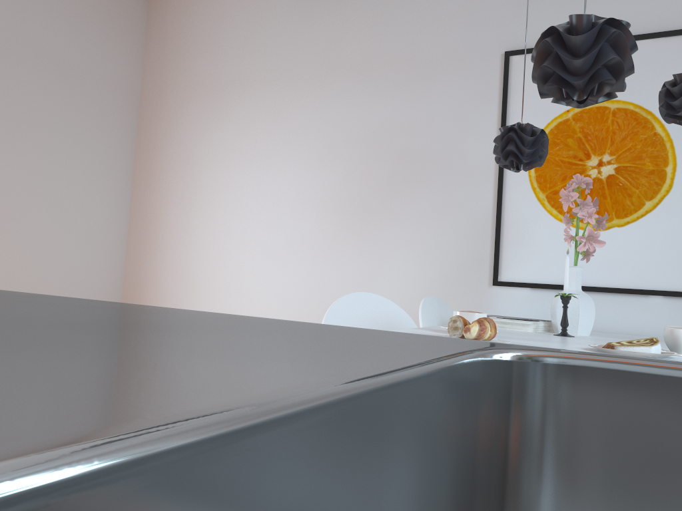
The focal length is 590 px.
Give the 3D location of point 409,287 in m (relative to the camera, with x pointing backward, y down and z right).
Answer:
(-2.78, 0.18, 0.41)

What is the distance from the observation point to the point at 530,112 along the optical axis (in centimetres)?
258

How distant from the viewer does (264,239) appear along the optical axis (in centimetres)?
320

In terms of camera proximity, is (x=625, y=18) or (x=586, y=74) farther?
(x=625, y=18)

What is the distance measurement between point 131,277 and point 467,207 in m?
2.11

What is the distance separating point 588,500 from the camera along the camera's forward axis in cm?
21

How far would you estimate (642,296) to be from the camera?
2319 mm

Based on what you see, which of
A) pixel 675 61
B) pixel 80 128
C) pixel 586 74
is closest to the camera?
pixel 586 74

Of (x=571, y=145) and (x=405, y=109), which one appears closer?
(x=571, y=145)

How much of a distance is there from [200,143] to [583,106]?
7.32ft

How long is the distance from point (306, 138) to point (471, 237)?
3.40 ft

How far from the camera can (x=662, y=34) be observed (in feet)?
7.71

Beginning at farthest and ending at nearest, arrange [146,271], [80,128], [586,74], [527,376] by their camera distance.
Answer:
[146,271]
[80,128]
[586,74]
[527,376]

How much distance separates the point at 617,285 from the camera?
2356 mm

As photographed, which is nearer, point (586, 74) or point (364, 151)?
point (586, 74)

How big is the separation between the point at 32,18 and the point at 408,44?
1.96 meters

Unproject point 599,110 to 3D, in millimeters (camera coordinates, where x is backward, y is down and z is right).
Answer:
(-2443, -575, 1144)

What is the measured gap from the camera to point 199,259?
340 cm

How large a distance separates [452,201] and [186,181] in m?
1.63

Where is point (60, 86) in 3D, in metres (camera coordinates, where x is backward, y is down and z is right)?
(-3.25, -0.89, -1.44)

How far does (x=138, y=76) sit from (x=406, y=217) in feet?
6.71

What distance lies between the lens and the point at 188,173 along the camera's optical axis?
3503 mm

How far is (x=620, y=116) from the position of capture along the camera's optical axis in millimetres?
2405
